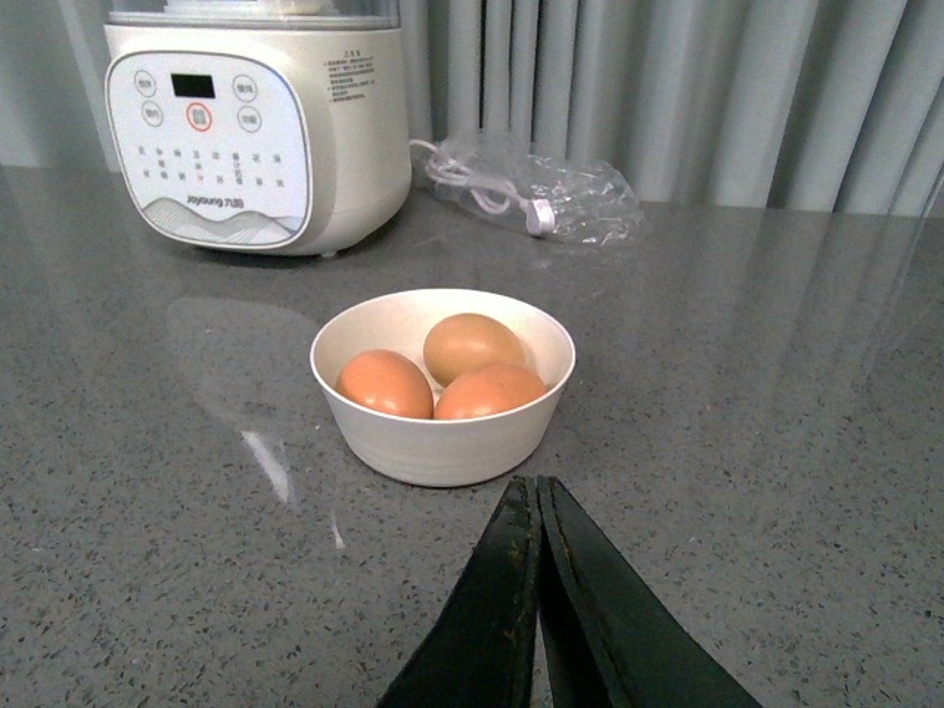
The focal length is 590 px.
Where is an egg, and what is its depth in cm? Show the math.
Location: (378, 379)
Opposite edges: (344, 367), (432, 396)
Apparent size = sqrt((432 - 344)**2 + (396 - 367)**2) = 93 px
True size ~ 4.2 cm
Distance = focal length * true size / apparent size = 590 * 4.2 / 93 = 26.6 cm
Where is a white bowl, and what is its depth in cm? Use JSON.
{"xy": [431, 453], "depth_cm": 23.3}
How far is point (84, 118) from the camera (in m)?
0.70
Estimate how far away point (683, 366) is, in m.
0.35
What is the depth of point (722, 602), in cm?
21.0
